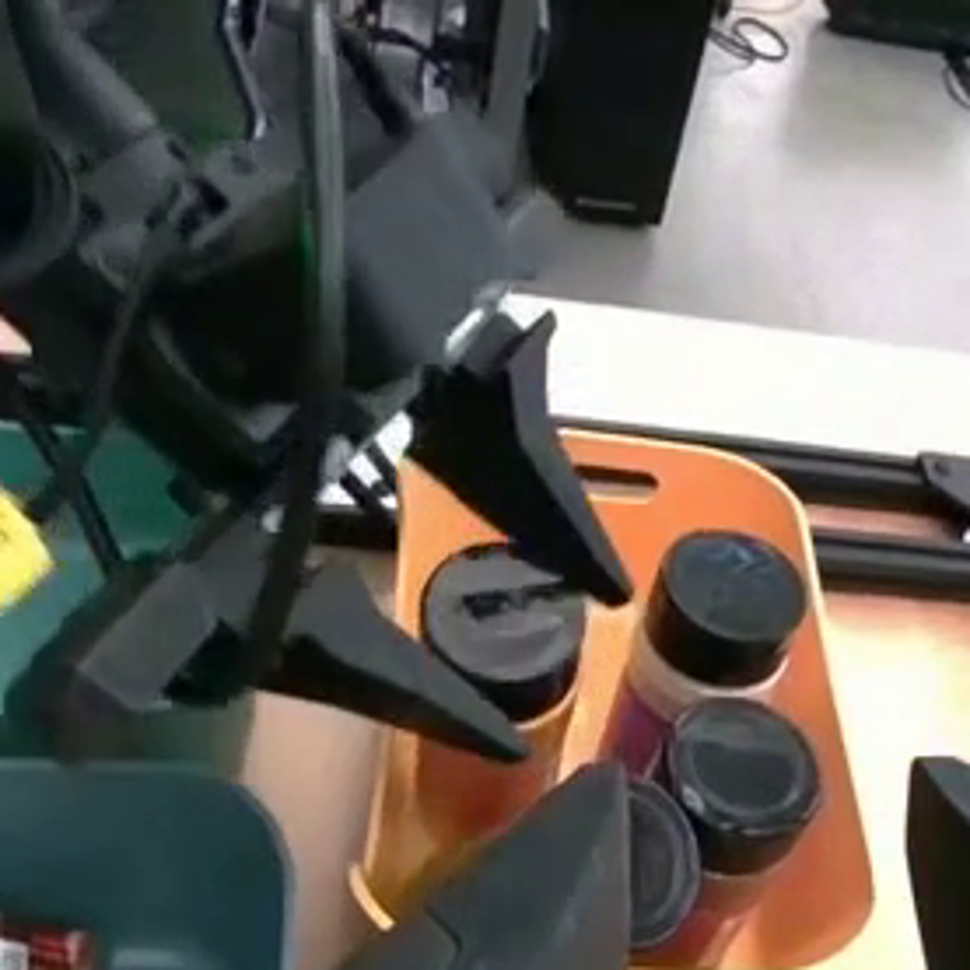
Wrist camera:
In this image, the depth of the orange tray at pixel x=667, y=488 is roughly 17.2 inches.
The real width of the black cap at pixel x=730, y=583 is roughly 1.6 inches.
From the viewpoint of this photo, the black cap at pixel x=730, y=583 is 13.1 inches away.
